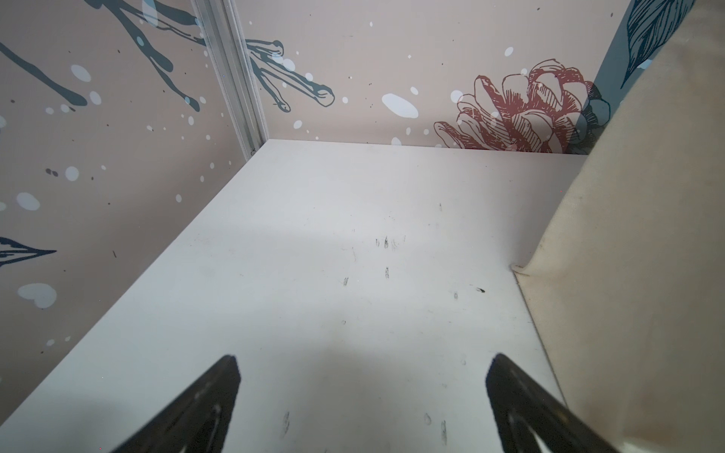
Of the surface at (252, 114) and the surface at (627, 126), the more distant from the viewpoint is the surface at (252, 114).
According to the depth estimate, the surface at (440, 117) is 43.2cm from the camera.
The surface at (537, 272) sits 21.2cm from the camera.
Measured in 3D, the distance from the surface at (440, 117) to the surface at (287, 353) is 40.1cm.
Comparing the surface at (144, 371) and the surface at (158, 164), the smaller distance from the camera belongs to the surface at (144, 371).
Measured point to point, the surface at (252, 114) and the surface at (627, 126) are 48.8cm apart.
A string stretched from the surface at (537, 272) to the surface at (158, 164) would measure 43.5cm.
